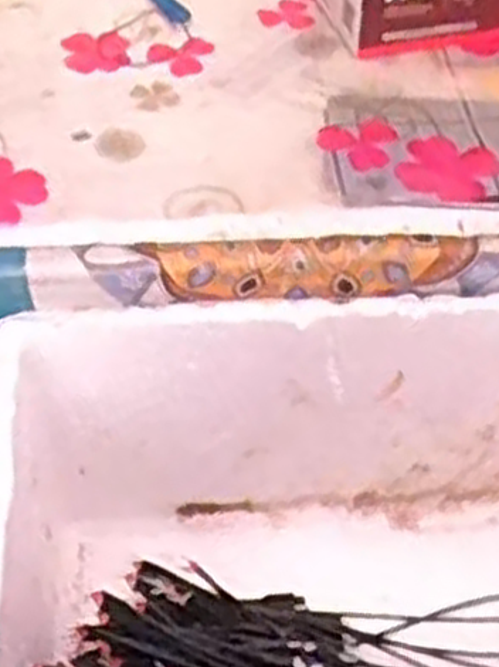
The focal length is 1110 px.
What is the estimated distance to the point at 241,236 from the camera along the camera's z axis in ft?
2.149

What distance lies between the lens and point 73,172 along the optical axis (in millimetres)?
684

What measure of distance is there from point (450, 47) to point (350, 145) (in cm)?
12.5

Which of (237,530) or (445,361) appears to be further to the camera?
(237,530)

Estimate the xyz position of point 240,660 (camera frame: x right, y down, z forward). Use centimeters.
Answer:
(-0.5, 17.8, 59.5)

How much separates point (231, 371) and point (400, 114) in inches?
7.93

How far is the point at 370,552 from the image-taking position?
2.546 ft

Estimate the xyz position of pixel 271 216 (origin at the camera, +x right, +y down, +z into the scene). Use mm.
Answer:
(13, -69, 663)

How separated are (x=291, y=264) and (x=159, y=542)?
9.39 inches

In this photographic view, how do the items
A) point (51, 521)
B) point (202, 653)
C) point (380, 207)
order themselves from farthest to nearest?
point (51, 521), point (380, 207), point (202, 653)

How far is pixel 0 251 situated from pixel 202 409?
160 mm

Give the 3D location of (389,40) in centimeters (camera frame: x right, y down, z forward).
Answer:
(9.7, -20.3, 77.7)

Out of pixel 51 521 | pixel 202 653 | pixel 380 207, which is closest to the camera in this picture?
pixel 202 653

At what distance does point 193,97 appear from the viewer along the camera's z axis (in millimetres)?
743

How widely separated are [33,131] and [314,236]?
0.650 feet

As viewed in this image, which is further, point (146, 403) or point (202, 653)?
point (146, 403)

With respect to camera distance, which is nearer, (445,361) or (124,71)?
(445,361)

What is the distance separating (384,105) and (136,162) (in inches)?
6.56

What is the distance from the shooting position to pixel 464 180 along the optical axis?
0.673 metres

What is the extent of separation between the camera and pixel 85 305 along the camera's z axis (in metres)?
0.652

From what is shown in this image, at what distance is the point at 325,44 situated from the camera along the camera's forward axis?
775 mm

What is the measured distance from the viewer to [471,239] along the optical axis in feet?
2.135

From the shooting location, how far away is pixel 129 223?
2.144 ft
